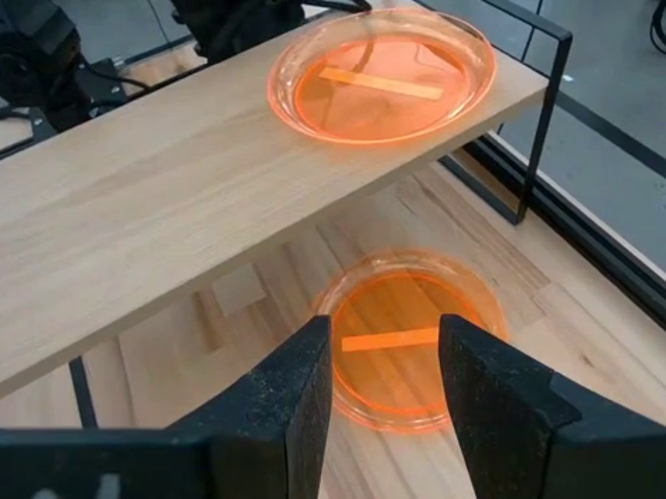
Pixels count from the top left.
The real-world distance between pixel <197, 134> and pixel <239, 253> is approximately 118 mm.
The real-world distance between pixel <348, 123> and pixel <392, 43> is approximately 98 mm.
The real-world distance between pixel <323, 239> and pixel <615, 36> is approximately 2033 mm.
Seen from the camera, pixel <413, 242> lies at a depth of 422 mm.
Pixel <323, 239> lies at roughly 442 mm from the camera.
